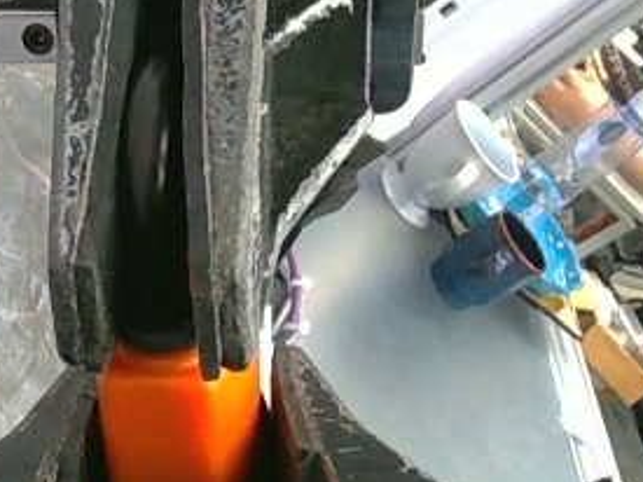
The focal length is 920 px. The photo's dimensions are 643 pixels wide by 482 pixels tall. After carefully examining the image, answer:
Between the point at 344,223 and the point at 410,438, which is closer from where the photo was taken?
the point at 410,438

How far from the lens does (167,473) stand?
10.3cm

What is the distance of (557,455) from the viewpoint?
2.696 ft

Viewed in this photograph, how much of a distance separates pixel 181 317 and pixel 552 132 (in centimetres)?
130.0

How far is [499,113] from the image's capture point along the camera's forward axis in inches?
34.35

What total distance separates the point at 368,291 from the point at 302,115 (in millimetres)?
578

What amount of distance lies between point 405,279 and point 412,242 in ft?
0.21

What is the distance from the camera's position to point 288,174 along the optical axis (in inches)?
5.22

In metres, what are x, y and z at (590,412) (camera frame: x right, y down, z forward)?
(0.261, 0.169, 0.936)

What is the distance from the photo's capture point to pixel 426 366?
0.72m

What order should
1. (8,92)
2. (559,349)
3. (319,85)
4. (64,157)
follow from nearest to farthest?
1. (64,157)
2. (319,85)
3. (8,92)
4. (559,349)

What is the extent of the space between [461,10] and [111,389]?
0.41 m

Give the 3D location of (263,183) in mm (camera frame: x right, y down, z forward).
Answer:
(-7, -7, 106)

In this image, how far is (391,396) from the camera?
65.8 cm

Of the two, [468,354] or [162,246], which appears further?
[468,354]

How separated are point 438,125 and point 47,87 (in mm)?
373

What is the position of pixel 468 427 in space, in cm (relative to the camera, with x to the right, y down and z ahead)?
(11.1, 14.3, 72.0)

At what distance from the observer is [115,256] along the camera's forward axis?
0.306 feet

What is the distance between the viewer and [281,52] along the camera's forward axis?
0.15 m

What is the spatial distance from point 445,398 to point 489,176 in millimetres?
196

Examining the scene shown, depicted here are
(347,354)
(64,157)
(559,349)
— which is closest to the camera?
(64,157)

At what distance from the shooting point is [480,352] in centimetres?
81.8
